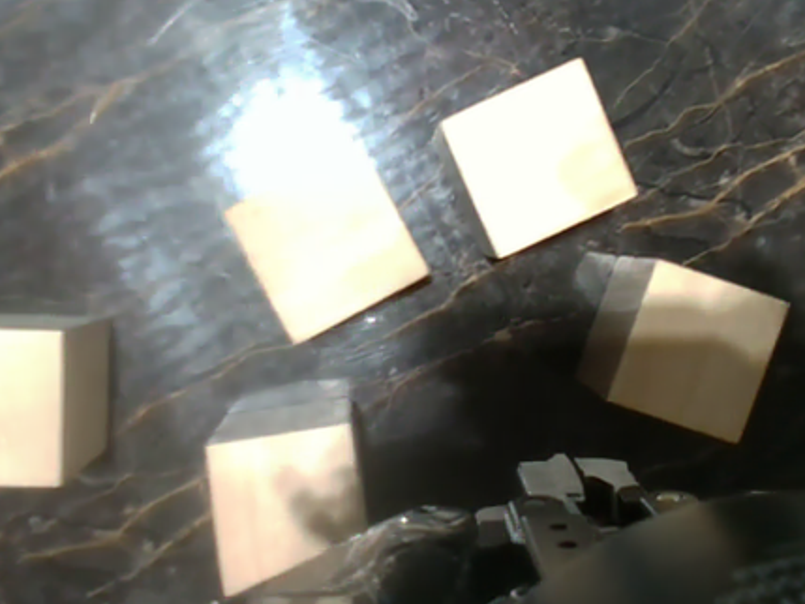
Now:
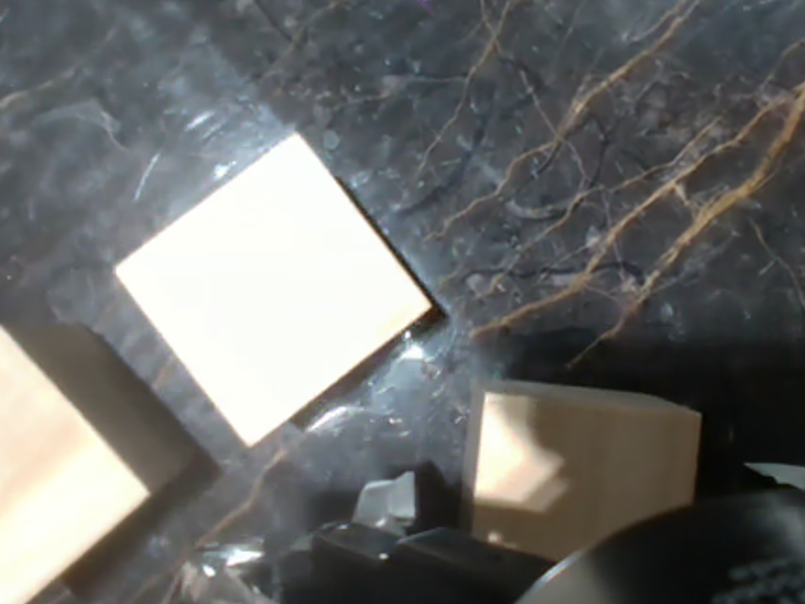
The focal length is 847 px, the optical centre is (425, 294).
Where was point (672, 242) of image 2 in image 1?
[777, 195]
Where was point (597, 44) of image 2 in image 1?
[764, 41]
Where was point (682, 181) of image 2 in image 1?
[795, 153]
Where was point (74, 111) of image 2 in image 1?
out of view
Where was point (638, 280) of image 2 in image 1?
[748, 215]
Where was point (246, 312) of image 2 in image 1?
[520, 170]
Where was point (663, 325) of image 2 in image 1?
[756, 250]
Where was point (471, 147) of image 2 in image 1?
[658, 93]
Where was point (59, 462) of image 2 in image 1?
[379, 238]
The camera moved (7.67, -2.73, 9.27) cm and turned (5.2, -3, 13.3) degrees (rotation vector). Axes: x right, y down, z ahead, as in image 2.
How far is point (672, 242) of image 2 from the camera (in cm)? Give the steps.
Same point in image 1: (777, 195)
Lens distortion: small
With the camera's turn undone = (777, 195) rotated by (-5.2, 3, -13.3) degrees = (802, 186)
Parallax in x = 802 - 672 = 130 px
Pixels from centre = 802 - 425 = 377 px
Depth = (focal length * move right - pixels from centre * move ahead) / parallax = (847 * 7.67 - 377 * 9.27) / 130 = (6496.49 - 3494.79) / 130 = 3001.7 / 130 = 23.1 cm
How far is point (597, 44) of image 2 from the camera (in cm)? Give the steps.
Same point in image 1: (764, 41)
Lens distortion: small
With the camera's turn undone = (764, 41) rotated by (-5.2, 3, -13.3) degrees = (748, 43)
Parallax in x = 748 - 597 = 151 px
Pixels from centre = 748 - 425 = 323 px
Depth = (focal length * move right - pixels from centre * move ahead) / parallax = (847 * 7.67 - 323 * 9.27) / 151 = (6496.49 - 2994.21) / 151 = 3502.28 / 151 = 23.2 cm
